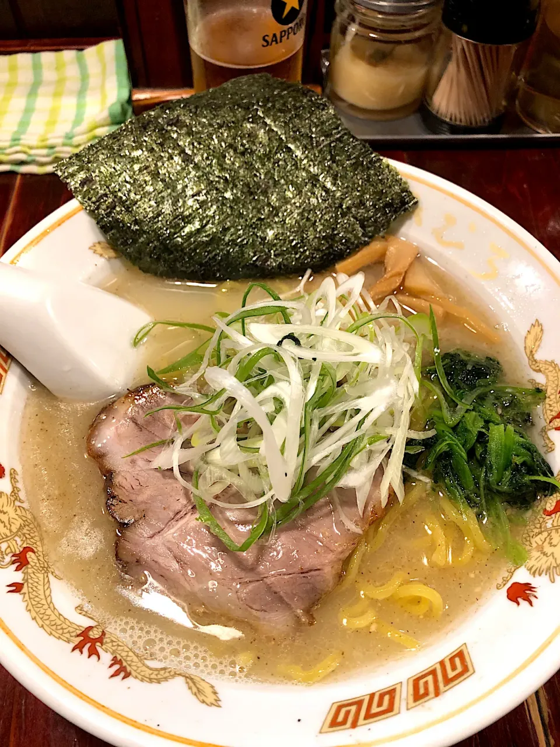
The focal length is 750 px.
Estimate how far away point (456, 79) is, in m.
0.365
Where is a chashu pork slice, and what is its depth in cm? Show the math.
Pixel: (198, 551)
Edge pixels: (88, 450), (325, 593)
Span in the image = √((325 − 88)² + (593 − 450)²) = 277 px
Actual span ≈ 9.3 cm
Depth = focal length × actual span / span in the image = 750 × 9.3 / 277 = 25.2 cm
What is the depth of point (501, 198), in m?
0.366
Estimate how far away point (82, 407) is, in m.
0.292
